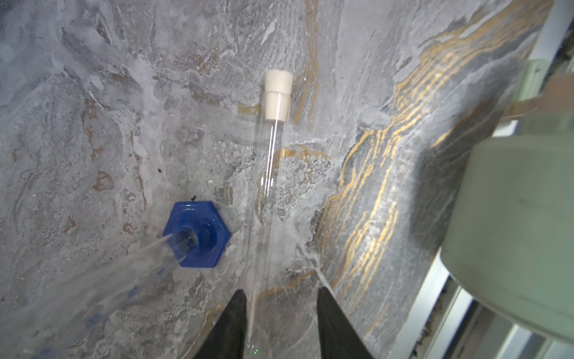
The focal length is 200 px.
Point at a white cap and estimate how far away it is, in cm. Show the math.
Pixel: (278, 77)
Opposite edges: (265, 93), (290, 97)
Span in pixels = √((290 - 265)² + (97 - 93)²) = 25 px
True span ≈ 1.3 cm
Distance from the camera = focal length × true span / span in pixels = 200 × 1.3 / 25 = 10.4 cm
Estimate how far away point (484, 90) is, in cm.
9.8
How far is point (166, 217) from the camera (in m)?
0.131
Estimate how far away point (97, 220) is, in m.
0.140
